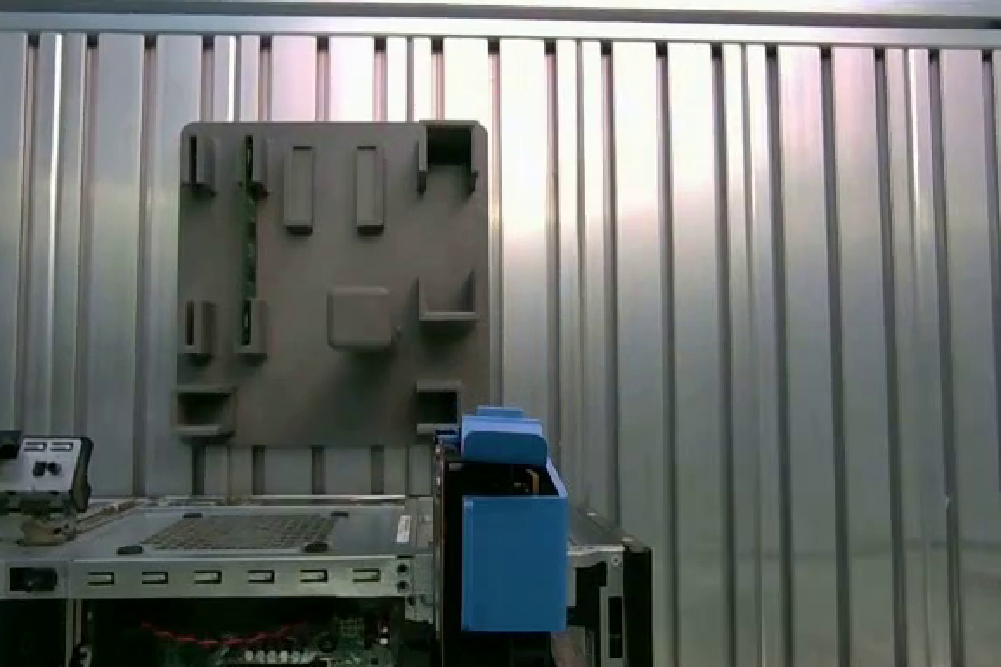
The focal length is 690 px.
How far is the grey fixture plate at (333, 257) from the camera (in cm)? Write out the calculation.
Actual size ≈ 21.5 cm
Edges: (333, 123), (333, 444)
Apparent size = 444 − 123 = 321 px
Depth = focal length × actual size ÷ apparent size = 690 × 21.5 ÷ 321 = 46.2 cm
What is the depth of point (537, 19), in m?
0.478
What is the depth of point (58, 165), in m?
0.459
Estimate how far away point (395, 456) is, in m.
0.458
